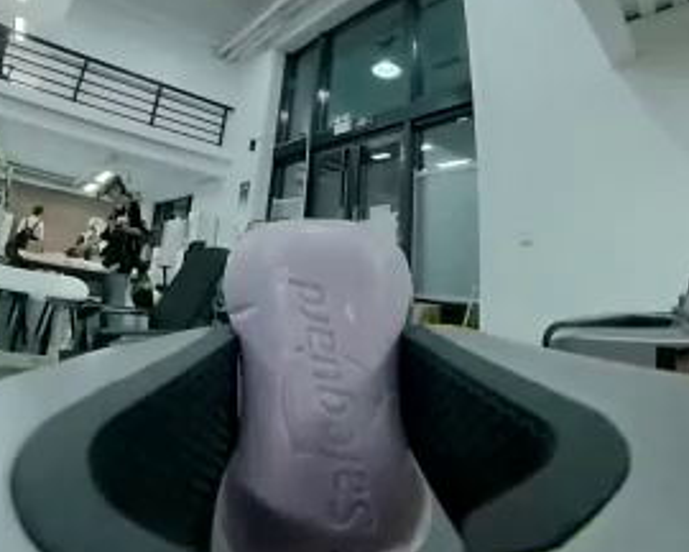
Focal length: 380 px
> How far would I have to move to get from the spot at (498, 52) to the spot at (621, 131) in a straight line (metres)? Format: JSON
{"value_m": 1.252}
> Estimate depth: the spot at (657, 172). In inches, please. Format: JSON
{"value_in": 82.0}
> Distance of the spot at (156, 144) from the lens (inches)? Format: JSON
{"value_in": 204.0}
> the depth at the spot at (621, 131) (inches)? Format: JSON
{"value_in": 87.1}
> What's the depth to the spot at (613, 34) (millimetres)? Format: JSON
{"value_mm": 1826}
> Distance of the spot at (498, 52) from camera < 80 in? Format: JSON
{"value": false}
